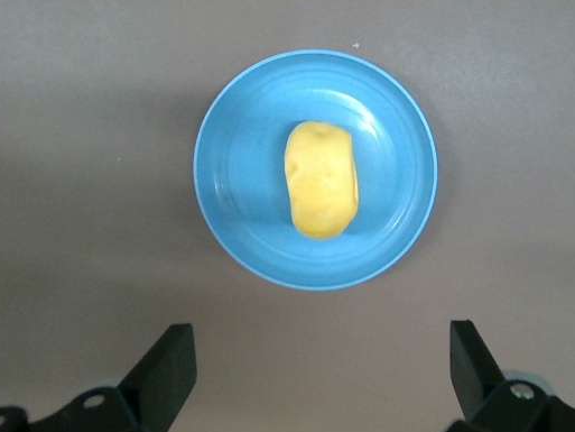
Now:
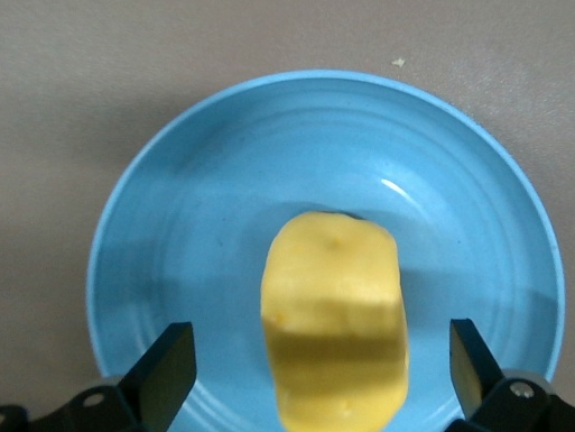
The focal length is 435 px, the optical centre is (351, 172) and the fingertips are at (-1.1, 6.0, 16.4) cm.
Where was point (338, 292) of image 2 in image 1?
[322, 155]
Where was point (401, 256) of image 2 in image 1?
[356, 147]
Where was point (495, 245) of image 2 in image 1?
[405, 140]
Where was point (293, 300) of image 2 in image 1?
[300, 159]
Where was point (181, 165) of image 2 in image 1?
[239, 101]
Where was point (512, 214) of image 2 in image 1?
[414, 127]
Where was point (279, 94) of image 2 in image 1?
[290, 62]
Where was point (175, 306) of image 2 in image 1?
[237, 174]
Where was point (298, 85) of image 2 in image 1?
[300, 57]
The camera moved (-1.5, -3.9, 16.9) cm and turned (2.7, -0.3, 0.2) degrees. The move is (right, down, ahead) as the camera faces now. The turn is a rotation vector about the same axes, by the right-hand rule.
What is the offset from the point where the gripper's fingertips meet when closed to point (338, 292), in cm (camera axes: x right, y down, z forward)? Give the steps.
In image 1: (322, 155)
Lens distortion: small
Corrected for the turn = (322, 155) rotated by (-2.7, 0.3, -0.2) degrees = (324, 176)
Disparity in y = 176 - 292 = -116 px
Pixels from centre = 176 - 172 = 4 px
Depth = (focal length * move down - pixels from centre * move ahead) / disparity = (435 * (-3.9) - 4 * 16.9) / (-116) = (-1696.5 - 67.6) / (-116) = -1764.1 / (-116) = 15.2 cm
Right of the camera = (x - centre x) * depth / focal length = (338 - 351) * 15.2 / 435 = -0.5 cm
Down from the camera = (y - centre y) * depth / focal length = (292 - 172) * 15.2 / 435 = 4.2 cm
Offset = (right, down, depth) - fingertips = (-0.5, 4.2, 15.2) - (-1.1, 6.0, 16.4) = (0.6, -1.8, -1.2) cm
Between the fingers? no
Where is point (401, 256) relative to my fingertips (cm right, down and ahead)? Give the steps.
In image 1: (356, 147)
Lens distortion: small
Corrected for the turn = (356, 147) rotated by (-2.7, 0.3, -0.2) degrees = (358, 168)
Disparity in y = 168 - 256 = -88 px
Pixels from centre = 168 - 172 = -4 px
Depth = (focal length * move down - pixels from centre * move ahead) / disparity = (435 * (-3.9) - (-4) * 16.9) / (-88) = (-1696.5 - (-67.6)) / (-88) = -1628.9 / (-88) = 18.5 cm
Right of the camera = (x - centre x) * depth / focal length = (401 - 351) * 18.5 / 435 = 2.1 cm
Down from the camera = (y - centre y) * depth / focal length = (256 - 172) * 18.5 / 435 = 3.6 cm
Offset = (right, down, depth) - fingertips = (2.1, 3.6, 18.5) - (-1.1, 6.0, 16.4) = (3.2, -2.4, 2.1) cm
Between the fingers? no
